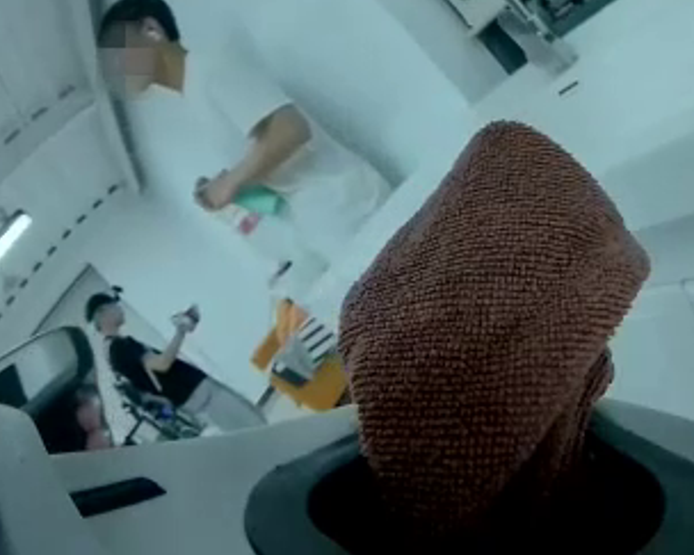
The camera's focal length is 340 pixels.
From the lens, the point at column 400, row 343 is about 0.070m away.
A string stretched from the point at column 412, row 298 to the cloth at column 491, row 295 would measure 0.017m.
In camera coordinates, the point at column 412, row 298 has a depth of 0.072m.
The distance separating the point at column 373, row 368 and the point at column 400, row 382 is roughly 0.007m.
Looking at the point at column 542, row 268 and the point at column 316, row 26, the one further back is the point at column 316, row 26.
The cloth at column 491, row 295 has a depth from the camera of 0.064m.
The point at column 400, row 382 lies at roughly 0.067m from the camera.
Looking through the camera, the point at column 396, row 350 is about 0.070m away.
